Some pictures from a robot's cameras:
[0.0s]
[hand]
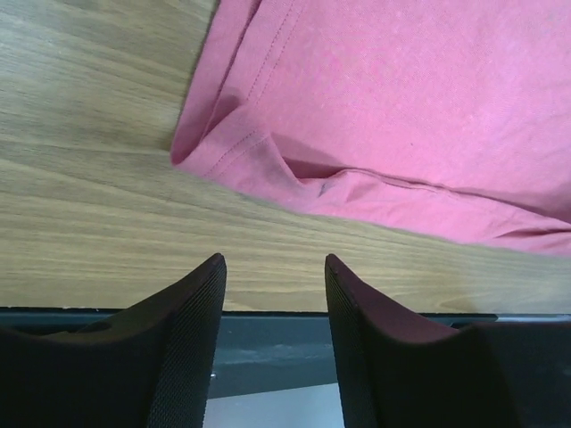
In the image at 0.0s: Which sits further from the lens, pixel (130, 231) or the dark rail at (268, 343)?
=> I think the dark rail at (268, 343).
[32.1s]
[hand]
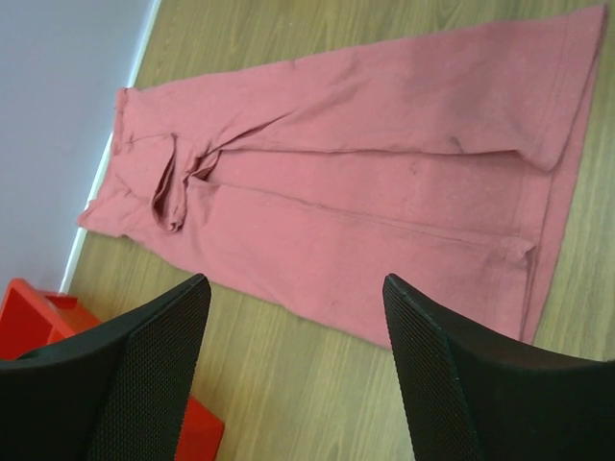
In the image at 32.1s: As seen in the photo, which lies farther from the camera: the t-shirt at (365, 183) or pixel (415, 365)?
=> The t-shirt at (365, 183) is farther.
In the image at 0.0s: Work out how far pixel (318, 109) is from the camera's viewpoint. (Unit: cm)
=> It's 19.7 cm away.
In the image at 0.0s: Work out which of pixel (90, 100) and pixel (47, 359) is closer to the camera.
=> The nearer one is pixel (47, 359).
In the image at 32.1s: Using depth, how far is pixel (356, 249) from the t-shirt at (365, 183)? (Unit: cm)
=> About 6.1 cm apart.
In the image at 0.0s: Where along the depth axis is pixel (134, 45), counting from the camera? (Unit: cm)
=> The camera is 14.7 cm from pixel (134, 45).
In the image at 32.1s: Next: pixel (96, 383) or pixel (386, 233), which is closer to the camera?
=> I'd say pixel (96, 383).
